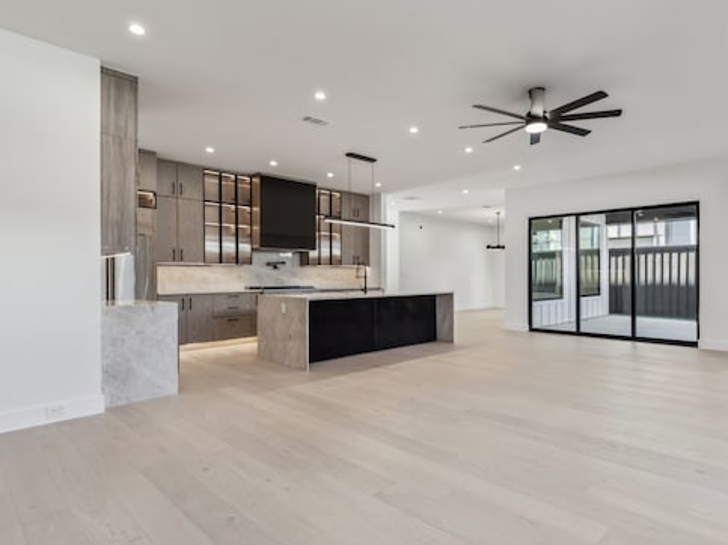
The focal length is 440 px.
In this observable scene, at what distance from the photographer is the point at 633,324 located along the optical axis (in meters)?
7.41

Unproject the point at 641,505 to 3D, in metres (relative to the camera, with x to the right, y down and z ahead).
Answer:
(1.42, 1.19, 2.15)

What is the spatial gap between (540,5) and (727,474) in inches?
126

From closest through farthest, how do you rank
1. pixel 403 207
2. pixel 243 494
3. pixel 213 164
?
pixel 243 494, pixel 213 164, pixel 403 207

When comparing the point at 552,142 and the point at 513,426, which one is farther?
the point at 552,142

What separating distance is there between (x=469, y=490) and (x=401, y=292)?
4.68 m

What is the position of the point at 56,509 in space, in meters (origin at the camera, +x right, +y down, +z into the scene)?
(-1.53, 1.19, 2.35)

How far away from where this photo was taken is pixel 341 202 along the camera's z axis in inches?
375

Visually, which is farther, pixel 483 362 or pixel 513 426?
pixel 483 362

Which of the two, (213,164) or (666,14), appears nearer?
(666,14)

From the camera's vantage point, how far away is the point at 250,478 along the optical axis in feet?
8.54

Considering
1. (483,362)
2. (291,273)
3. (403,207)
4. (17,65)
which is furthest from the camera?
(403,207)

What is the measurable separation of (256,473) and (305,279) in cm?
659

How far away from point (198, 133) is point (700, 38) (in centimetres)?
545

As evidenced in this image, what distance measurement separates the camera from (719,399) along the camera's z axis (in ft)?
12.8

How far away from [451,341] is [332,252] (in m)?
3.28

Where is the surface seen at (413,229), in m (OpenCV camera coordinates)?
(1.47, -1.24, 12.65)

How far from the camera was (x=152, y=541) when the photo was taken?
2.02m

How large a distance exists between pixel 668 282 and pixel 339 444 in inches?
266

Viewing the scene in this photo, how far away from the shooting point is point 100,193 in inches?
159

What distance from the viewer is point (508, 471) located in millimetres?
2564

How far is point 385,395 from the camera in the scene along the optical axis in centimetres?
425

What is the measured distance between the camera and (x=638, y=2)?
2.83 metres
